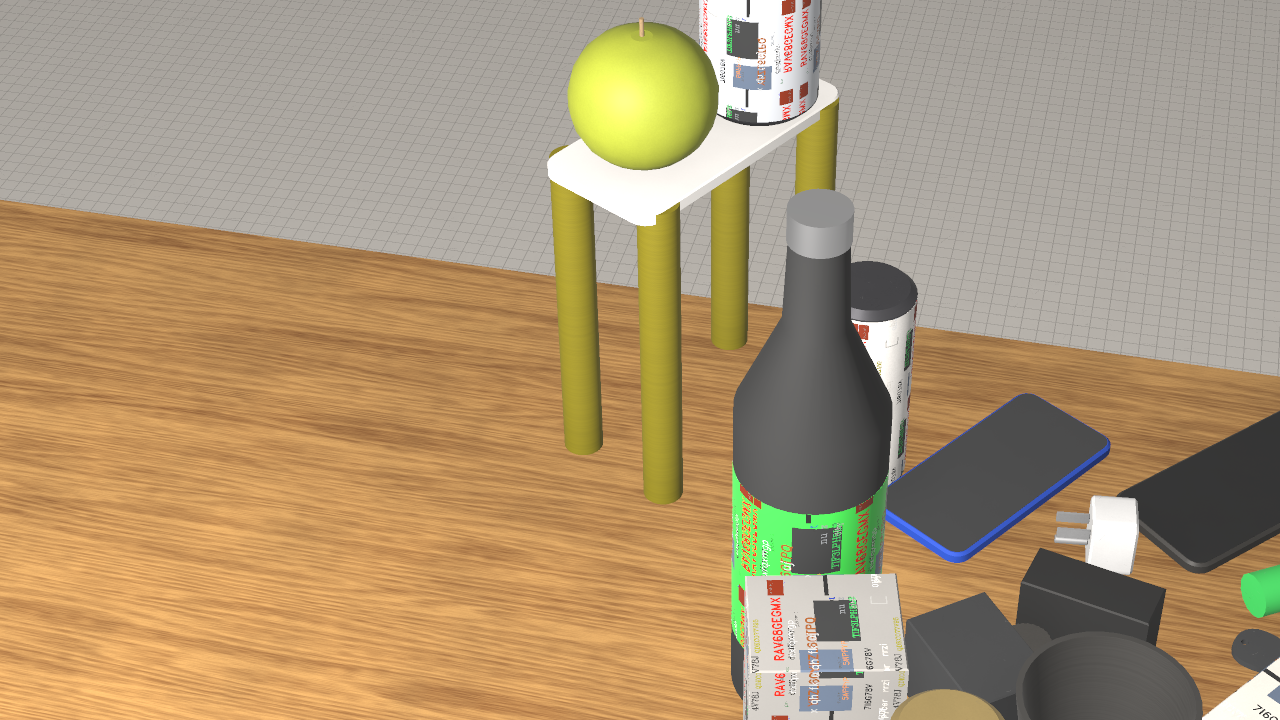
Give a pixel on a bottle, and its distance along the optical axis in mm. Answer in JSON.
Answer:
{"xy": [809, 424], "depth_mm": 1016}

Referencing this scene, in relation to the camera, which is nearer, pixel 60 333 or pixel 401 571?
pixel 401 571

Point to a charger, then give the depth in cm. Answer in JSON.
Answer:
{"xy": [1105, 532], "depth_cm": 119.6}

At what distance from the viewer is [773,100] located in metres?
1.187

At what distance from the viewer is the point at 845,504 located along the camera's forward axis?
104.3 centimetres

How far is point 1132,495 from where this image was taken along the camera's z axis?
1.256m

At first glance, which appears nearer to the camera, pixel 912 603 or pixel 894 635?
pixel 894 635

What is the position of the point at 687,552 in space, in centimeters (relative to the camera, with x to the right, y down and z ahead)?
(2.7, 10.8, 123.9)

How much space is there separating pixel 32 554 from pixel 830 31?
7.046 feet

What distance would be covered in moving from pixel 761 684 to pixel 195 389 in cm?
49.9

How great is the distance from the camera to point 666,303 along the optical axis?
1178 mm

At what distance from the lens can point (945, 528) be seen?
4.062 feet

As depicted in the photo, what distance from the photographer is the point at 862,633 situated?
3.347ft

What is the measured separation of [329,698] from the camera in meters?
1.160

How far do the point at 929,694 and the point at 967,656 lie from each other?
133 mm

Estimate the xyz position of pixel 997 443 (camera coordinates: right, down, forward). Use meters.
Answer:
(0.210, 0.049, 1.293)

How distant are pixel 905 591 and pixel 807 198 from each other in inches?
12.29

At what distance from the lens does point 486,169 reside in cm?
295.9

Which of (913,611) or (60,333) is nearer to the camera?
(913,611)
